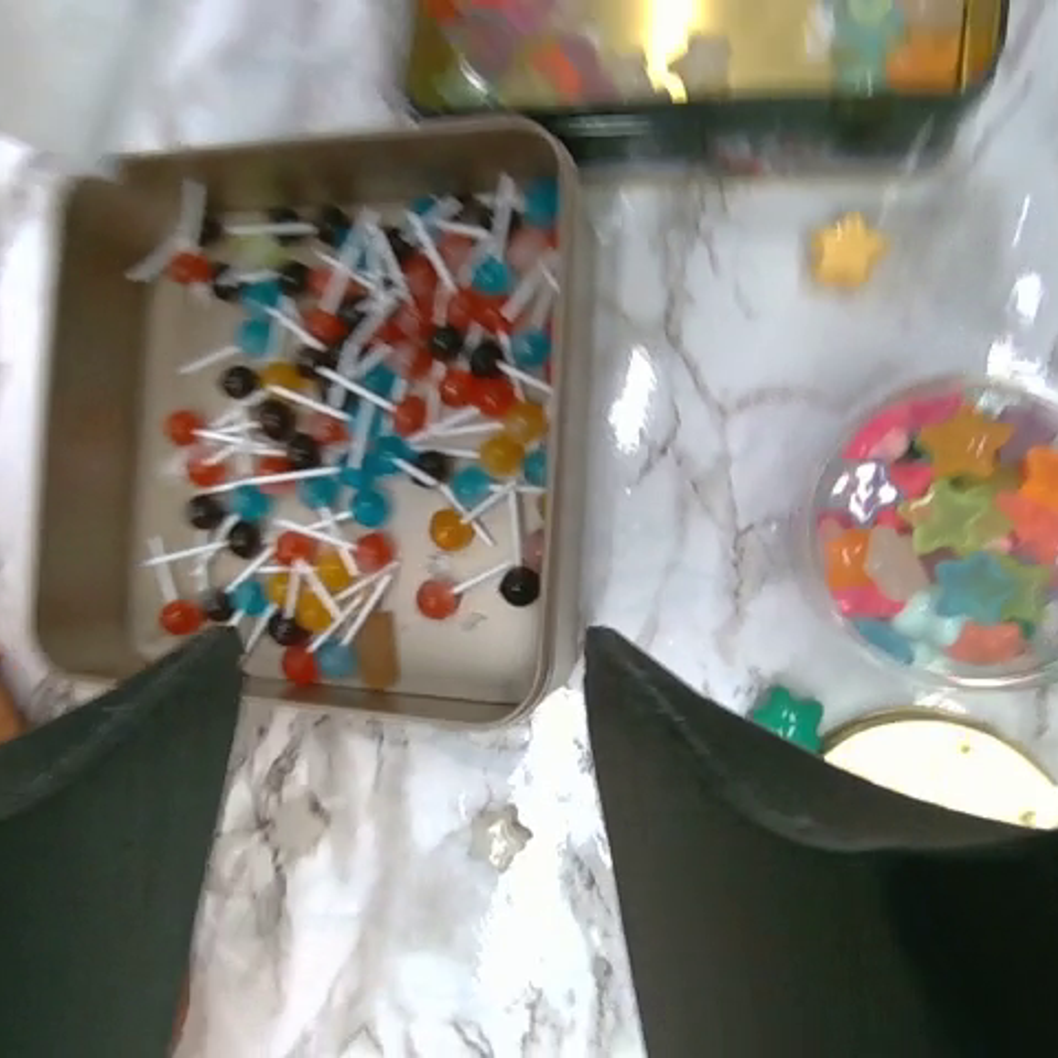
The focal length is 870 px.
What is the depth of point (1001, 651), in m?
0.234
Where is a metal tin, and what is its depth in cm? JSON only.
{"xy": [591, 67], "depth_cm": 29.8}
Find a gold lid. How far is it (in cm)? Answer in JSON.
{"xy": [948, 761], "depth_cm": 26.0}
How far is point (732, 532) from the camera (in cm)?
29.0
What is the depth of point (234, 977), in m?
0.337
